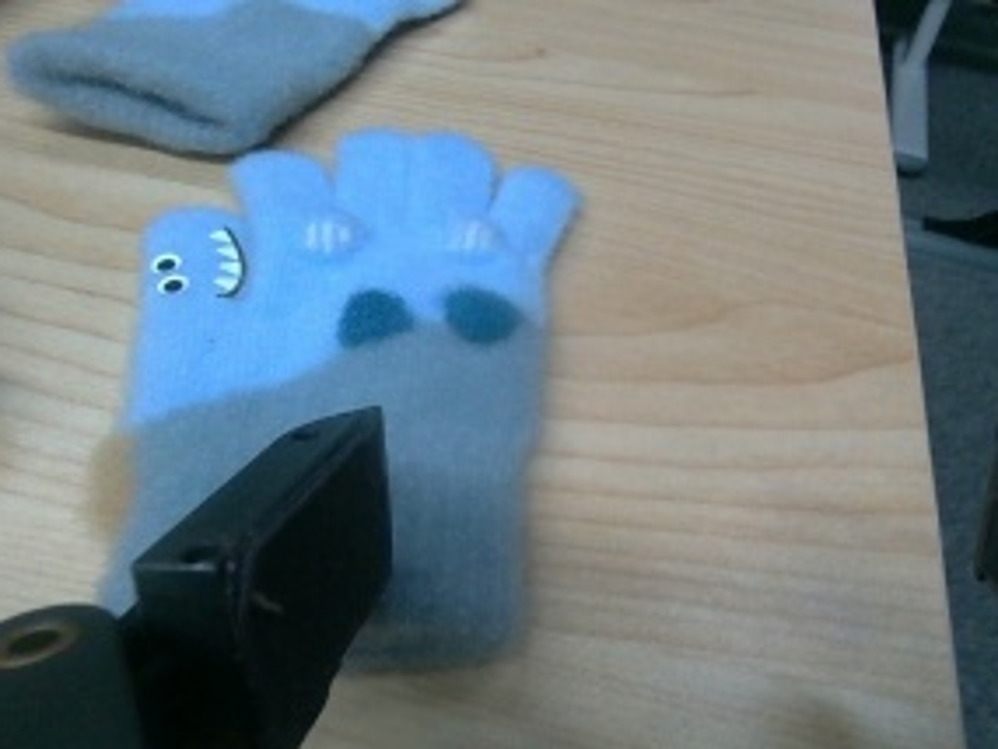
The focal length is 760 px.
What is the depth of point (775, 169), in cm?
20.6
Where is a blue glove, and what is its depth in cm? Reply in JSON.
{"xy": [334, 372], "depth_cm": 13.1}
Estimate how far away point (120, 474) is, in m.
0.127
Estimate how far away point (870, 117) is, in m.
0.230
